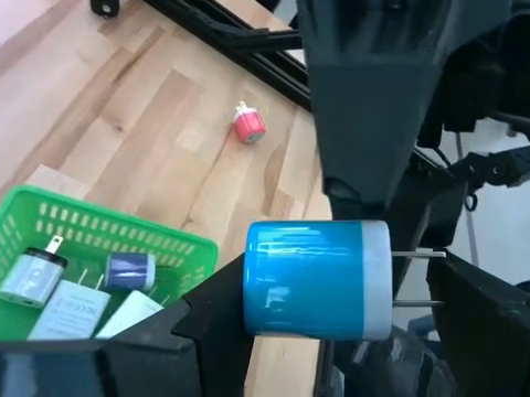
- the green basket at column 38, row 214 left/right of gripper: Left.
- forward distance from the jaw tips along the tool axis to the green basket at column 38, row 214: 14.7cm.
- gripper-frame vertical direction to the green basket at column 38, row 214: Down.
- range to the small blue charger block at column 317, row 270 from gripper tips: 3.2cm.
